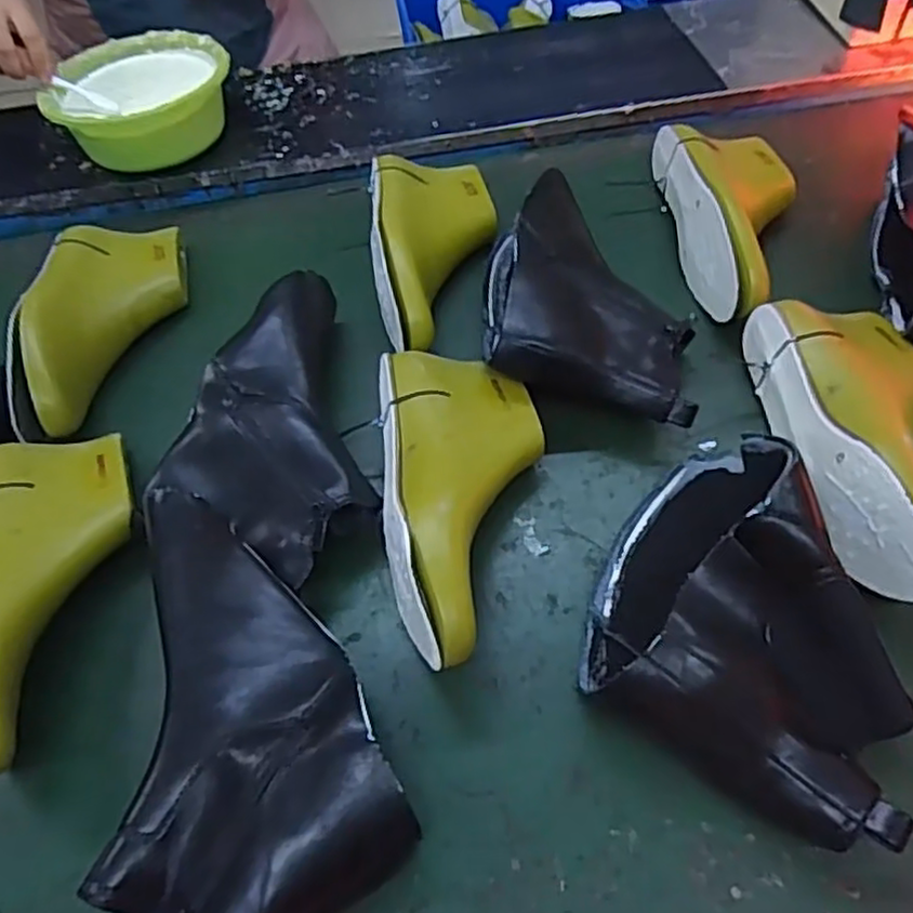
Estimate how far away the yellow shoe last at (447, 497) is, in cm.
50.9
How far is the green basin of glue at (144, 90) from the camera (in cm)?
80.6
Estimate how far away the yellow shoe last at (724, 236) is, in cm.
66.4
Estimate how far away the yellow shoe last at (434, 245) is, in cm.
65.3
